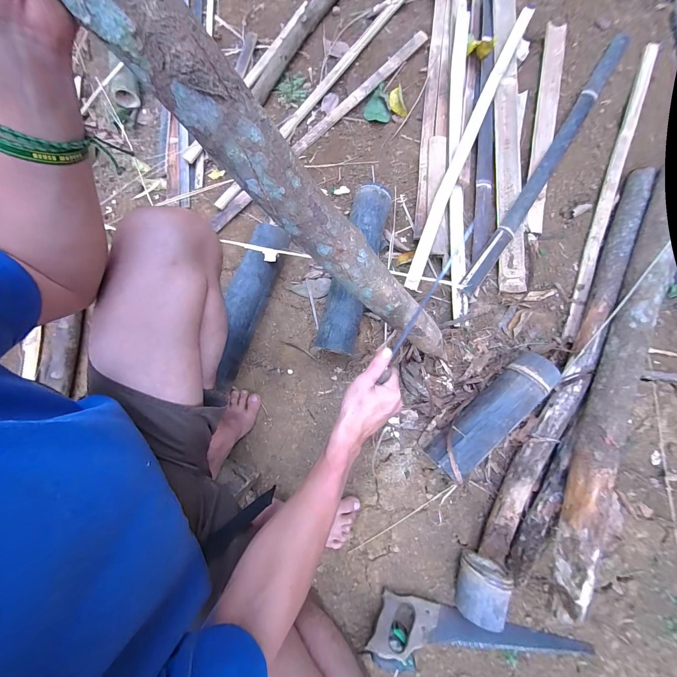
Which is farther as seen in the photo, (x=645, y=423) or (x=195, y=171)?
(x=195, y=171)

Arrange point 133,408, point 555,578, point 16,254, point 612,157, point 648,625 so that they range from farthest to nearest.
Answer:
point 612,157
point 648,625
point 555,578
point 133,408
point 16,254

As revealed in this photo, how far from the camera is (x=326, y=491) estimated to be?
0.364 meters

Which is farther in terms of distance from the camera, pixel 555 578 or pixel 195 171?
pixel 195 171

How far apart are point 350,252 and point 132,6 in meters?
0.256

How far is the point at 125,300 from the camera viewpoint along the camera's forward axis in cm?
36.6

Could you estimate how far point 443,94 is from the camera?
0.826 m

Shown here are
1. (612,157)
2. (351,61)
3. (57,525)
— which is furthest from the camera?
(351,61)

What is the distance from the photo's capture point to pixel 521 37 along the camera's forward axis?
2.752 ft

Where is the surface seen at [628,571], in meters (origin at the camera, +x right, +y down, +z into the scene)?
(0.599, 0.481, 0.612)

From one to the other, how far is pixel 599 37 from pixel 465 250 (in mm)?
796

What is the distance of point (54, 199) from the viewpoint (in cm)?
26.5

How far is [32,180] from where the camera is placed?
0.248 metres

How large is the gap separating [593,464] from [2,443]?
78.1 centimetres

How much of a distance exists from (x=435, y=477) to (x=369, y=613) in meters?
0.311

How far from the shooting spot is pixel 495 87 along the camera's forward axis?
80.3cm

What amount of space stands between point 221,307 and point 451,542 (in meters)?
0.668

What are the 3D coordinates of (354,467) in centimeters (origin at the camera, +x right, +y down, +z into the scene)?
(3.6, 29.4, 67.3)

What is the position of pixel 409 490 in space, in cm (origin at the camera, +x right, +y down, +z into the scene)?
(15.7, 33.6, 65.3)

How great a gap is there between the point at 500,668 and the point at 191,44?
3.355ft

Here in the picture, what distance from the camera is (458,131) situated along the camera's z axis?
786 mm

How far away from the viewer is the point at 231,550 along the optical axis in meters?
0.433

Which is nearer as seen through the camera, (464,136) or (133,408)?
(133,408)
